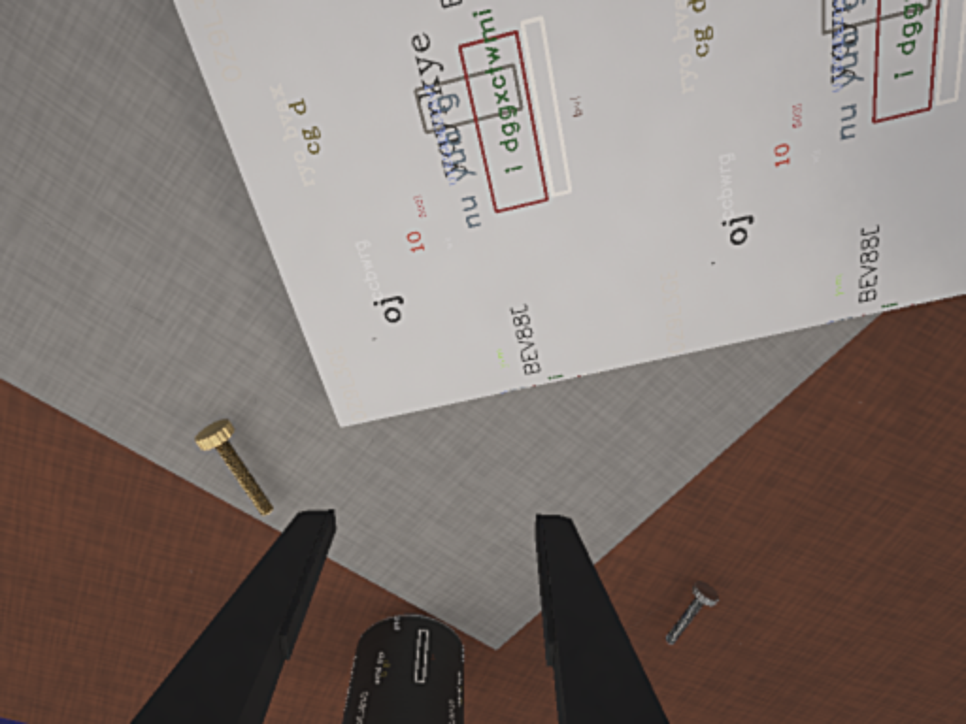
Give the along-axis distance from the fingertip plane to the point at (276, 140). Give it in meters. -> 0.102 m
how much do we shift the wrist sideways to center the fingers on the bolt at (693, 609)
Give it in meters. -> 0.106 m right
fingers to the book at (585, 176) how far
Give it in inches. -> 4.9 in
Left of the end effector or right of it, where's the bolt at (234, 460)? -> left
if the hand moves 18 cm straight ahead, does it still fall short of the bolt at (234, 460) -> no
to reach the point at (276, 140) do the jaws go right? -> no
